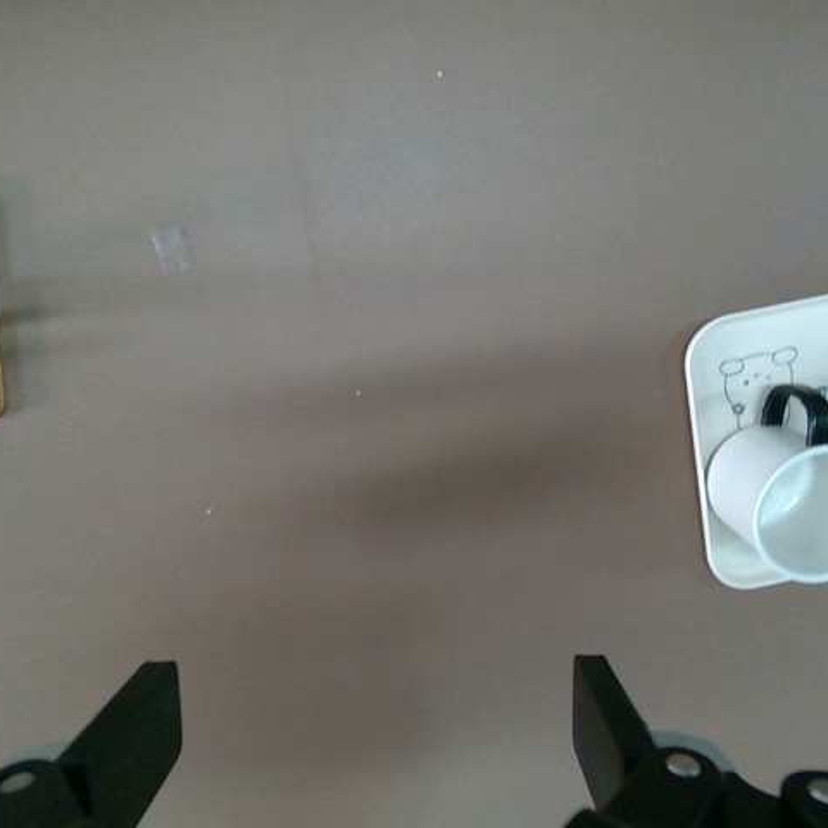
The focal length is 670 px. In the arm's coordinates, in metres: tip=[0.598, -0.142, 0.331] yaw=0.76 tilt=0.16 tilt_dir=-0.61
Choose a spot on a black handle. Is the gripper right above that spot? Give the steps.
Black handle: pixel (818, 432)
Going straight down, the gripper lands at: (394, 398)
Gap right in the image ~ 0.279 m
Gap up in the image ~ -0.016 m
Image right, in the arm's axes = (cos(yaw), sin(yaw)) = (cos(0.76), sin(0.76)) = (0.725, 0.689)
Image up, in the arm's axes = (-sin(yaw), cos(yaw)) = (-0.689, 0.725)
Move = gap right * image right + gap up * image up = 0.279 * (0.725, 0.689) + (-0.016) * (-0.689, 0.725) = (0.213, 0.181) m
Target = tip + move = (0.598, -0.142) + (0.213, 0.181) = (0.811, 0.039) m
Length of the move = sqrt(0.213**2 + 0.181**2) = 0.280 m
Lined up (within 0.02 m)? 0.280 >= 0.02, so no
